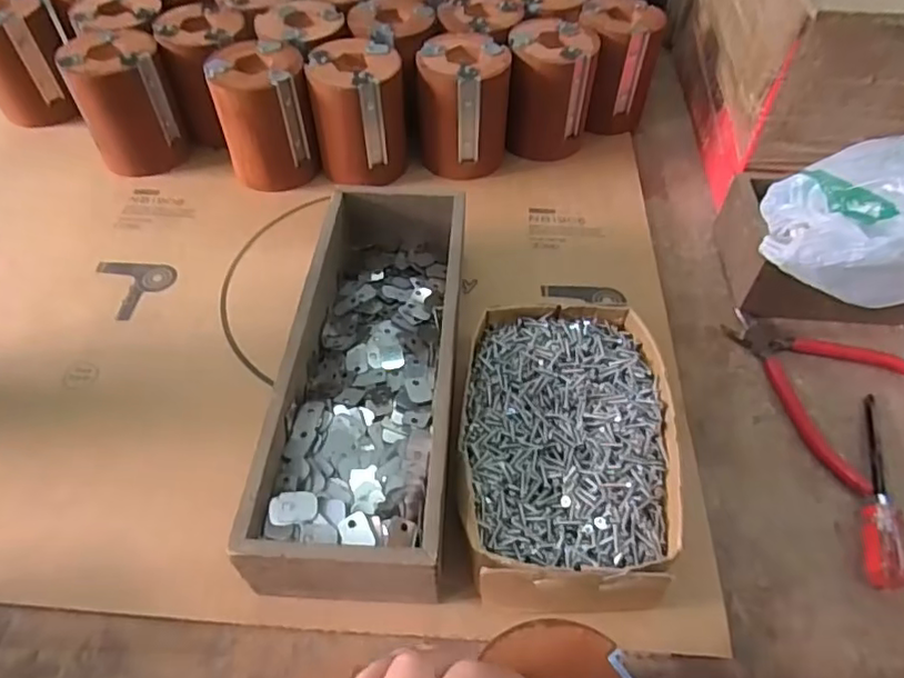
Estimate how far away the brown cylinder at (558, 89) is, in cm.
58.0
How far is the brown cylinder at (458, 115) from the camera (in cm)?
56.1
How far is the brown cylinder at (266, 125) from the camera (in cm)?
54.9
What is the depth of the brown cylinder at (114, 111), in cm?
55.6
